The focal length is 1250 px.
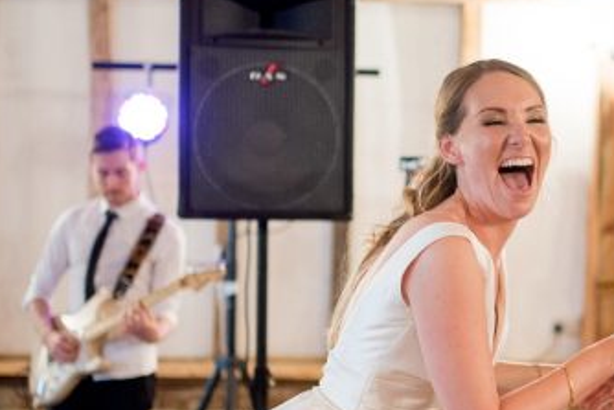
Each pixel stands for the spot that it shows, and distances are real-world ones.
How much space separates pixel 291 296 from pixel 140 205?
78.5 inches

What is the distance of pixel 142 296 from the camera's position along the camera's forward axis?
17.3 ft

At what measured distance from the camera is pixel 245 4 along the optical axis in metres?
4.43

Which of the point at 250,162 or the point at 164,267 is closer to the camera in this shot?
the point at 250,162

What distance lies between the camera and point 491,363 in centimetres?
219

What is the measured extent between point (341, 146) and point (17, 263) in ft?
11.1

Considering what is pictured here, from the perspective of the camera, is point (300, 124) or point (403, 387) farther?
point (300, 124)

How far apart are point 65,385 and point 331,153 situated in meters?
1.58

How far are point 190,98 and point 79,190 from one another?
10.0 feet

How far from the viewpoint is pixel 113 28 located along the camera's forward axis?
23.7ft

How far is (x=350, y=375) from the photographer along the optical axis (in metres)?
2.40

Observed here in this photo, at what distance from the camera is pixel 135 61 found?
7.23 meters

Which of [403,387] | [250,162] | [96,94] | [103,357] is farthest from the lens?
[96,94]

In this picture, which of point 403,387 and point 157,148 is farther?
point 157,148

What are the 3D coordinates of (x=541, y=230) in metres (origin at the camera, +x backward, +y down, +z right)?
(-7.19, 0.15, 1.36)

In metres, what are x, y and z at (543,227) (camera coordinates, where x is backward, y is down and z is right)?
(-7.19, 0.13, 1.37)

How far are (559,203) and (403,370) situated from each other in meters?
5.06

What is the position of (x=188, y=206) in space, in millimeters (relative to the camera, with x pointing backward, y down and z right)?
(-4235, 8, -388)

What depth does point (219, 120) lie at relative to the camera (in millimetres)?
4298

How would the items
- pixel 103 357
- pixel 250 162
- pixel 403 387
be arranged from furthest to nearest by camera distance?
pixel 103 357, pixel 250 162, pixel 403 387

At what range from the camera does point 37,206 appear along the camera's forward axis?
7.21m

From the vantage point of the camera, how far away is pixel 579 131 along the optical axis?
721cm

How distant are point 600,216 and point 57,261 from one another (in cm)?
321
